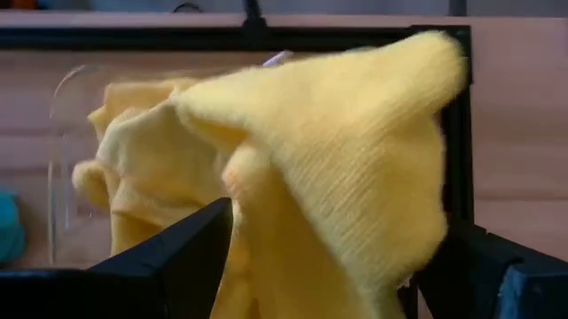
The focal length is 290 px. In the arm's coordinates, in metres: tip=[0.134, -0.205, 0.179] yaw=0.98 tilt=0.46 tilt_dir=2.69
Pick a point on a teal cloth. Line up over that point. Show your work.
Teal cloth: pixel (12, 242)
Going straight down, the gripper lands at: (312, 196)
Gap right in the image ≈ -0.299 m
Gap up in the image ≈ -0.046 m
Image right, in the arm's axes = (cos(yaw), sin(yaw)) = (cos(0.98), sin(0.98)) = (0.557, 0.830)
Image up, in the arm's axes = (-sin(yaw), cos(yaw)) = (-0.830, 0.557)
Move = gap right × image right + gap up × image up = -0.299 × (0.557, 0.830) + (-0.046) × (-0.830, 0.557) = (-0.128, -0.274) m
Goal = tip + move = (0.134, -0.205) + (-0.128, -0.274) = (0.006, -0.479) m
Length of the move = √((-0.128)² + (-0.274)²) = 0.302 m
Already lined up (within 0.02 m)? 0.302 ≥ 0.02, so no
